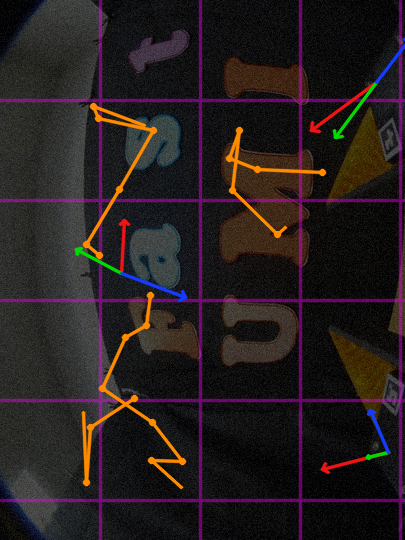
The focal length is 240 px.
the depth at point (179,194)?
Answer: 74.6 centimeters
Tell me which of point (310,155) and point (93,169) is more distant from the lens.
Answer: Point (93,169)
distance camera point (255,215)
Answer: 69.0 centimeters
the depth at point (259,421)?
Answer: 86.3 centimeters
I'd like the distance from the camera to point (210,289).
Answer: 82.0 centimeters
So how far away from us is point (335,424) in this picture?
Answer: 71.6 centimeters
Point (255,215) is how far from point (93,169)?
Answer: 75.8 centimeters
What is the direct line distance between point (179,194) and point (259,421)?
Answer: 96.1 centimeters
